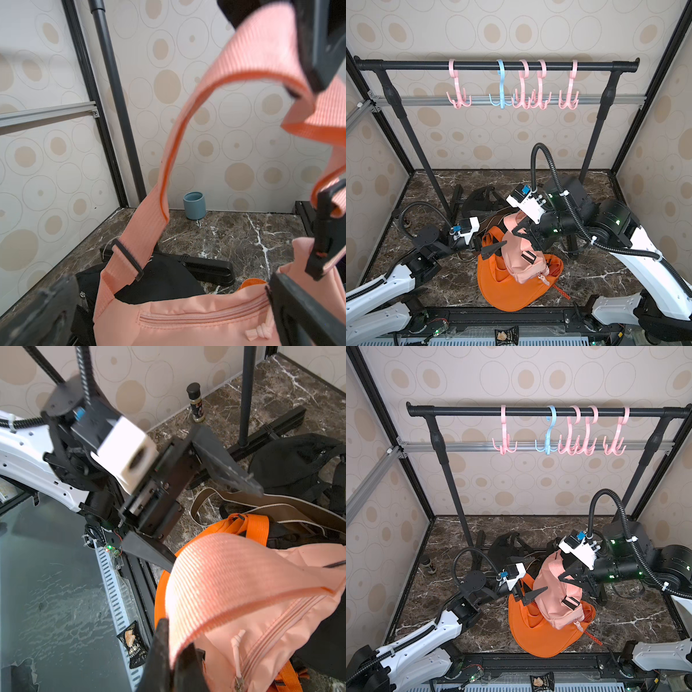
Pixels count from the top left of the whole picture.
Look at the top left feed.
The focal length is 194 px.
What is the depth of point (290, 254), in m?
0.480
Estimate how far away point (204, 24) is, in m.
0.585
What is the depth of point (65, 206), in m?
0.687
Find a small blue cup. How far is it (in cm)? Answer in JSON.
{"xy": [194, 205], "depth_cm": 66.1}
